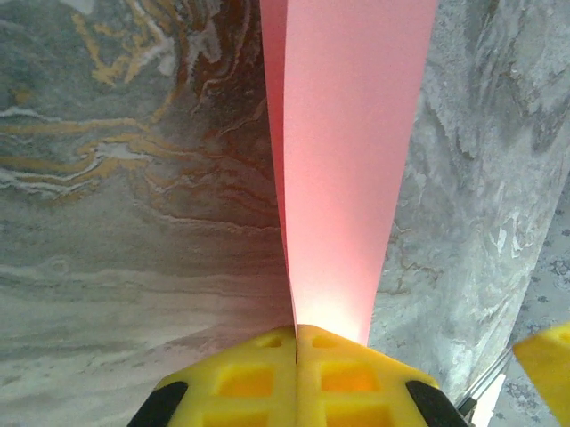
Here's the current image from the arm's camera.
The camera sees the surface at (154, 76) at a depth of 7.6 centimeters.
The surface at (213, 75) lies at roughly 8.5 centimeters from the camera.
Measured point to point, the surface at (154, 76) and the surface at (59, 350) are 6.5 centimeters apart.
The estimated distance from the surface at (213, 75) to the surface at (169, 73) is 1.1 centimeters.
